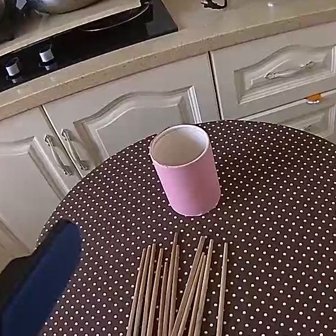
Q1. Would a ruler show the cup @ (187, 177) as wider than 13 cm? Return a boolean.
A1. False

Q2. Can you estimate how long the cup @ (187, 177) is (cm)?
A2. 13.7

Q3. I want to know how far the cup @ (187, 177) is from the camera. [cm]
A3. 43.7

